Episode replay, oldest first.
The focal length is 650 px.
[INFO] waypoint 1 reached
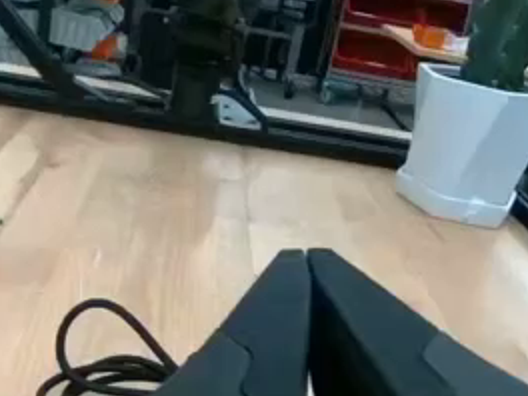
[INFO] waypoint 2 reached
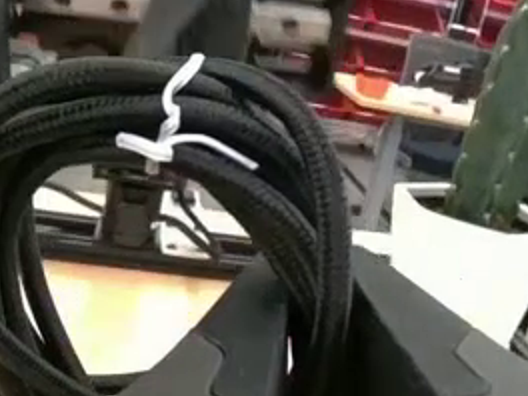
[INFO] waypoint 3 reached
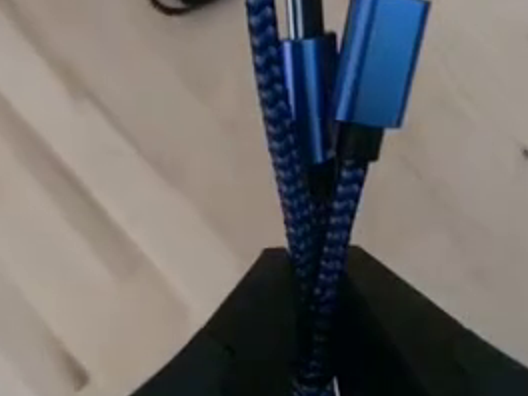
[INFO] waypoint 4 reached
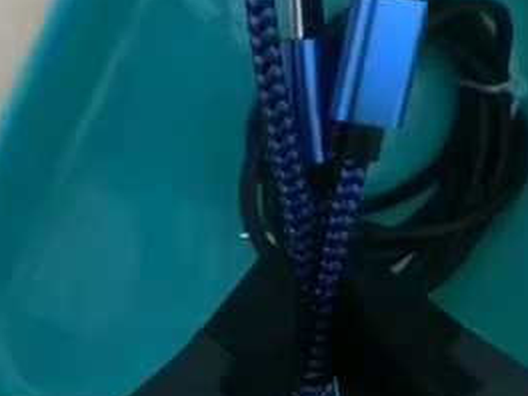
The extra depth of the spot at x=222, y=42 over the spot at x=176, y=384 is 0.4 ft.
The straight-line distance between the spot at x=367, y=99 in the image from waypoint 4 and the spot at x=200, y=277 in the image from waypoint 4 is 0.4 ft.
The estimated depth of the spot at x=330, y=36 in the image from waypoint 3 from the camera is 0.3 ft.
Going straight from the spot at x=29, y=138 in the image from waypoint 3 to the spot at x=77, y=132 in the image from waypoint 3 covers 0.1 ft.
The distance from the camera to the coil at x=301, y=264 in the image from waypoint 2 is 0.3 ft.
